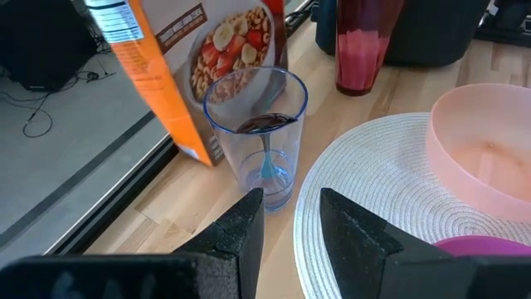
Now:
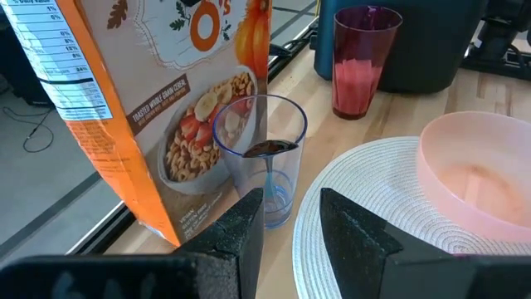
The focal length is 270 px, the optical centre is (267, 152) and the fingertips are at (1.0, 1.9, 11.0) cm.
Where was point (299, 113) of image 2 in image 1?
[301, 87]
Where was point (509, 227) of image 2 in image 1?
[525, 206]
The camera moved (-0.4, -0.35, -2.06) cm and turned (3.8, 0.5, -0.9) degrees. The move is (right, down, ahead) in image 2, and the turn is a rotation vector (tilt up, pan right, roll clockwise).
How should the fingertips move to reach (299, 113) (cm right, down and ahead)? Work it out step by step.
Match in image 1: (301, 87)
Lens distortion: small
Without the rotation = (301, 87) rotated by (-3.8, -0.5, 0.9) degrees = (299, 106)
Disparity in y = 106 − 113 = -7 px, too small to triangulate
Depth ≈ 25.5 cm
Right of the camera = (x − centre x) × depth ÷ focal length = (299 − 267) × 25.5 ÷ 270 = 3.0 cm
Down from the camera = (y − centre y) × depth ÷ focal length = (113 − 152) × 25.5 ÷ 270 = -3.7 cm
From the fingertips = (right, down, depth) − fingertips = (3.0, -3.7, 25.5) − (1.0, 1.9, 11.0) = (2.0, -5.6, 14.5) cm
Would closing now pinch that exact spot? no
